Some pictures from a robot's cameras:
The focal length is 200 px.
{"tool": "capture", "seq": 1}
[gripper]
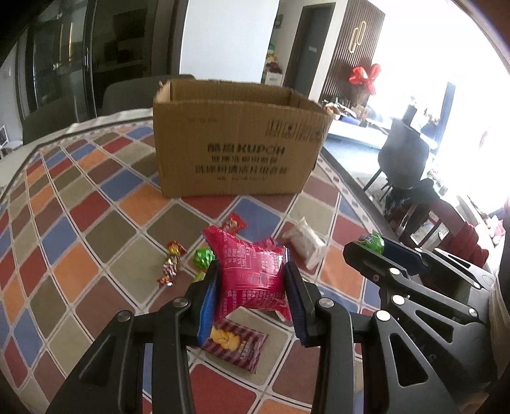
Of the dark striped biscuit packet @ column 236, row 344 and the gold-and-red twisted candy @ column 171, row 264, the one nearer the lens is the dark striped biscuit packet.
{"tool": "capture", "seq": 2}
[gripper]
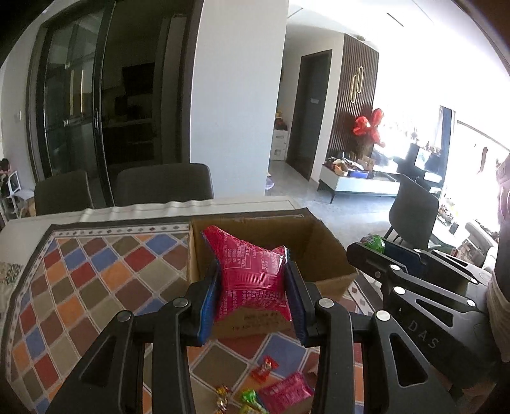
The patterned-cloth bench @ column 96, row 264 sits 35.9 cm from the camera.
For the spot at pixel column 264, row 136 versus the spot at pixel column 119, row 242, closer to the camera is the spot at pixel column 119, row 242.
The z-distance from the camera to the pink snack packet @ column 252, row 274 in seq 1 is 10.2 cm.
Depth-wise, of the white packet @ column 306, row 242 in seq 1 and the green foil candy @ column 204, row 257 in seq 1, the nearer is the green foil candy.
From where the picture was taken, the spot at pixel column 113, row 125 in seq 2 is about 232.2 cm away.
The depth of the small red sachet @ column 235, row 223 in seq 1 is 25.1 cm.
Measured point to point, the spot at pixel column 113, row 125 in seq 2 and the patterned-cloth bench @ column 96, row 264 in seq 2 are 313.7 cm apart.
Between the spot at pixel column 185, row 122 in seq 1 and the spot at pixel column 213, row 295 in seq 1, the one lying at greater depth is the spot at pixel column 185, row 122 in seq 1.
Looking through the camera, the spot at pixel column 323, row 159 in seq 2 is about 249.1 cm away.
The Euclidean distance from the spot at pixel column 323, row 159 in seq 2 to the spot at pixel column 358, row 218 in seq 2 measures 94.0 cm.
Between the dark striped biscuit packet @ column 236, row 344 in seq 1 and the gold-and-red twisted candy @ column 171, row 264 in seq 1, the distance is 10.7 cm.
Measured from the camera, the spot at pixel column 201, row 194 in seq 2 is 68.2 cm away.
